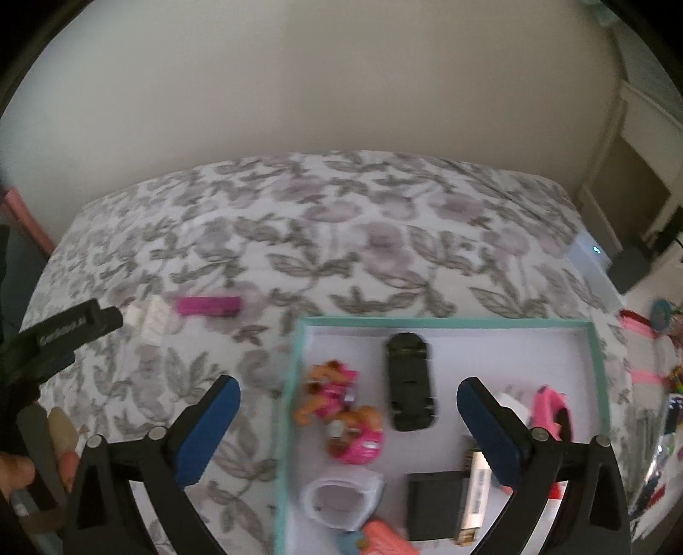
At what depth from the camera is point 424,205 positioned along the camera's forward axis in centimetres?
30.7

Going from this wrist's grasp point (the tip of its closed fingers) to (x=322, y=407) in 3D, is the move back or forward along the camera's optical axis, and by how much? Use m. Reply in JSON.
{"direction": "forward", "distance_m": 0.045}

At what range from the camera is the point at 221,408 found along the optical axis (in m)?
0.09

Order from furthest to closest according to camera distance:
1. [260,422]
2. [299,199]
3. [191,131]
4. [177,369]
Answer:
[191,131], [299,199], [177,369], [260,422]

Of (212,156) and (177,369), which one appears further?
(212,156)

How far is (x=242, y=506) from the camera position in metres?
0.16

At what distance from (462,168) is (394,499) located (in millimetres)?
431

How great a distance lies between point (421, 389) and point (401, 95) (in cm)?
42.0

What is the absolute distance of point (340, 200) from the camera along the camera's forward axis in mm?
319

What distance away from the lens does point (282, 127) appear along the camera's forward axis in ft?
1.26

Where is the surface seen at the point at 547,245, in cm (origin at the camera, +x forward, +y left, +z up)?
(26.8, -26.6, 7.3)

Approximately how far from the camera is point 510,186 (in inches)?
12.93

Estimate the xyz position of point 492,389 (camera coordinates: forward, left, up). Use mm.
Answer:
(194, -127, -77)

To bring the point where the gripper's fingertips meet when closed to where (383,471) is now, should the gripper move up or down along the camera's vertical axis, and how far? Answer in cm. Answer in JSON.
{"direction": "down", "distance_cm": 9.5}

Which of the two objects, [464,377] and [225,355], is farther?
[225,355]

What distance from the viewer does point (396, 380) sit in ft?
0.60

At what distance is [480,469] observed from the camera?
14.5 cm

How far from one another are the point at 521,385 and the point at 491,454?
16.5 centimetres

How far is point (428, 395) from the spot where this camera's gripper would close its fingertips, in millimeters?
80

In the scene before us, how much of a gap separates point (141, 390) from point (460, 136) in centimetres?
58.8

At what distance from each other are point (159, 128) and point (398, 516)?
723 mm

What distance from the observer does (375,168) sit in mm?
353

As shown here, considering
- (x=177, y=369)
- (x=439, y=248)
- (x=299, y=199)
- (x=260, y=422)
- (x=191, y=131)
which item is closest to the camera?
(x=260, y=422)

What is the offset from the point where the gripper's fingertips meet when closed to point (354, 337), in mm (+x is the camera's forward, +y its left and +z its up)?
(97, -6, 4)

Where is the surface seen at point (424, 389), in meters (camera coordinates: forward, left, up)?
(0.177, -0.056, -0.065)

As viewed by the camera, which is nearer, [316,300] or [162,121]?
[316,300]

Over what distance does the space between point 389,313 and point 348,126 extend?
339 millimetres
